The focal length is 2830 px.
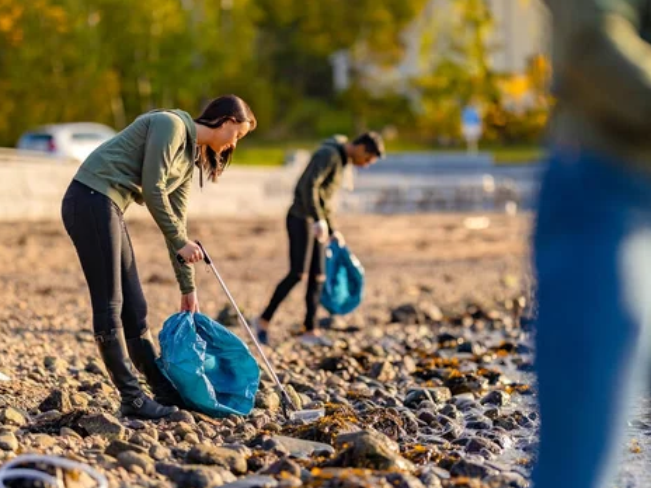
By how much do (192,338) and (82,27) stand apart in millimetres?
59030

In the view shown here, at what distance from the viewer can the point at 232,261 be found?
36.1m

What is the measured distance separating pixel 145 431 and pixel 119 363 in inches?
16.9

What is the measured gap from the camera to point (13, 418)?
1263cm

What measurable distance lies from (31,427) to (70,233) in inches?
38.6

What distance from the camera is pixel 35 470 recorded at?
9.52 m

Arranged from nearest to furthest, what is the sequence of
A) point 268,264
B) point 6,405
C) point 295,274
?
point 6,405 < point 295,274 < point 268,264

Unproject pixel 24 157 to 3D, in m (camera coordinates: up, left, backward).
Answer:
(1.52, 5.29, -49.74)

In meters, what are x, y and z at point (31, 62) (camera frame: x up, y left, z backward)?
(4.56, 7.38, -71.05)

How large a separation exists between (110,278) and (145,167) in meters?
0.53

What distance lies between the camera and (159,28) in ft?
257

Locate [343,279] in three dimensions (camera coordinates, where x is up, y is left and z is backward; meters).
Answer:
(-0.26, -0.13, -20.90)

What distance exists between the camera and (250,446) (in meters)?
11.8

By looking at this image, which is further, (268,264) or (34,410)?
(268,264)

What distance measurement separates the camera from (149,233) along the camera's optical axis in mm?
41683

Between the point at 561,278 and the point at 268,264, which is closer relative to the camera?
the point at 561,278

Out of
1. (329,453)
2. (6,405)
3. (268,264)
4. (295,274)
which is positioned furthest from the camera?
(268,264)

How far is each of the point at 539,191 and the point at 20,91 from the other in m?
68.0

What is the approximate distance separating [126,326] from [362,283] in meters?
8.44

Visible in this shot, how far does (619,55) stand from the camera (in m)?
5.00

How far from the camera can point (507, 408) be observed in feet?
49.1

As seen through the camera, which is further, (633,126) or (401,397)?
(401,397)

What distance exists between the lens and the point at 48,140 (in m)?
62.6
